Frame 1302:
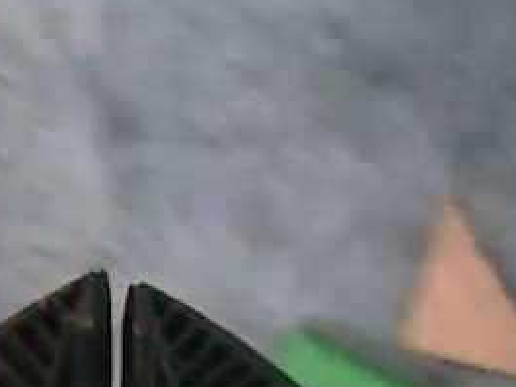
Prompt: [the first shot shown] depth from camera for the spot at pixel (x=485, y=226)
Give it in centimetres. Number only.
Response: 20.9

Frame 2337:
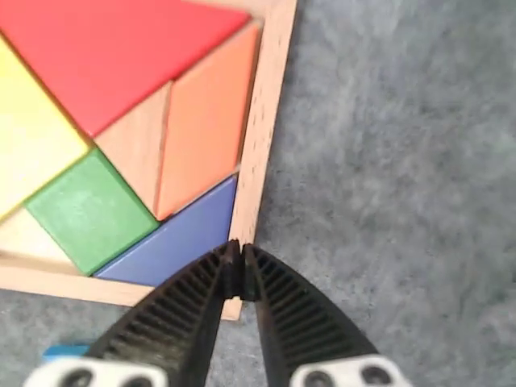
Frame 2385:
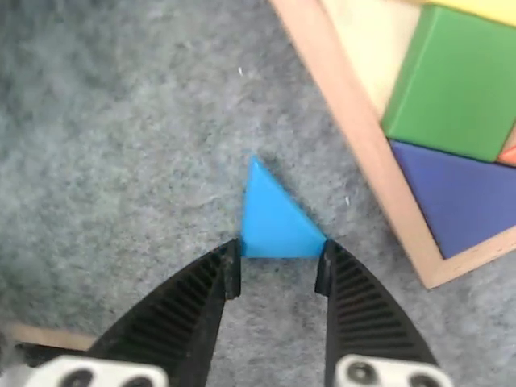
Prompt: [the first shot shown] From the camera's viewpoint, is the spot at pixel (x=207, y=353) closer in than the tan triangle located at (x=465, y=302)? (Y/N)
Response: Y

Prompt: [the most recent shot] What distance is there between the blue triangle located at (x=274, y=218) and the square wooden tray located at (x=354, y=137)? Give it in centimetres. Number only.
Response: 3.5

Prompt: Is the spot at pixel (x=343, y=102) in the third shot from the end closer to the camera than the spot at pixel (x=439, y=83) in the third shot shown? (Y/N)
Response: N

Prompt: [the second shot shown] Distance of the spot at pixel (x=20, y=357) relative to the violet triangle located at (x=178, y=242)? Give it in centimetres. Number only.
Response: 9.3

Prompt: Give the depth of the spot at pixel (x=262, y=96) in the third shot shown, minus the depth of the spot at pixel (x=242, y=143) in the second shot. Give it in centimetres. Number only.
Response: -2.0

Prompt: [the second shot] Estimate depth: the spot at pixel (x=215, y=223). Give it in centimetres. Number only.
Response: 13.6

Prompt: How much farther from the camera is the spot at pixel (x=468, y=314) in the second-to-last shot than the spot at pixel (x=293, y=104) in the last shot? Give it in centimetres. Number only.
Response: 4.3

